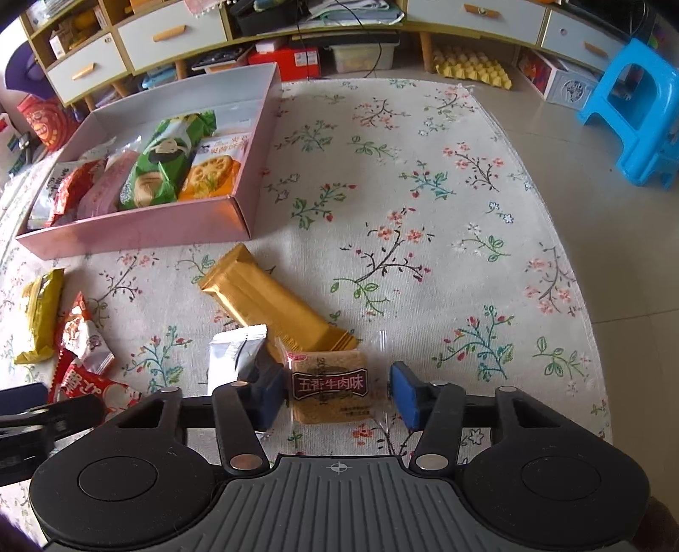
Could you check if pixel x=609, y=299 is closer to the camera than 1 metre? Yes.
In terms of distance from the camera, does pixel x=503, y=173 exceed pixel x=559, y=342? Yes.
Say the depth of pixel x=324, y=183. 0.223 metres.
